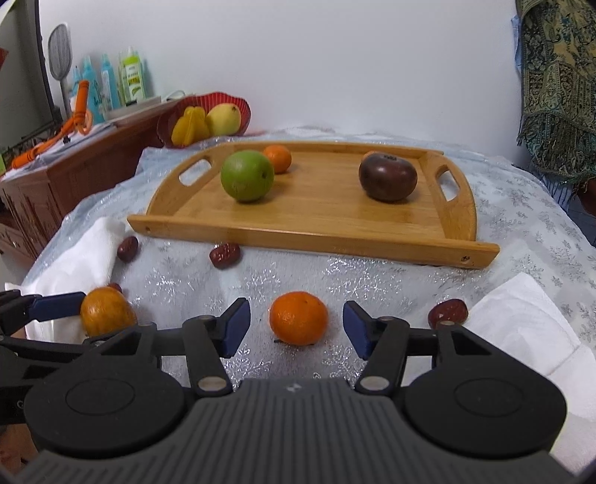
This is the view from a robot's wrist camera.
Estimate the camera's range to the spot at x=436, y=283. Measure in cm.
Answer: Measured from the camera, the spot at x=436, y=283 is 20.4 cm away.
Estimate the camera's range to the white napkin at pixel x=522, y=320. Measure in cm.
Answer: Measured from the camera, the white napkin at pixel x=522, y=320 is 15.4 cm away.
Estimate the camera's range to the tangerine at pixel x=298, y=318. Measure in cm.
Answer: Measured from the camera, the tangerine at pixel x=298, y=318 is 17.1 cm away.
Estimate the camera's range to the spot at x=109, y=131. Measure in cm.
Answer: Measured from the camera, the spot at x=109, y=131 is 47.5 cm away.
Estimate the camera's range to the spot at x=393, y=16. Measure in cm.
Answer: Measured from the camera, the spot at x=393, y=16 is 48.5 cm away.
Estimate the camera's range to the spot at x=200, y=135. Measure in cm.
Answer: Measured from the camera, the spot at x=200, y=135 is 50.6 cm away.
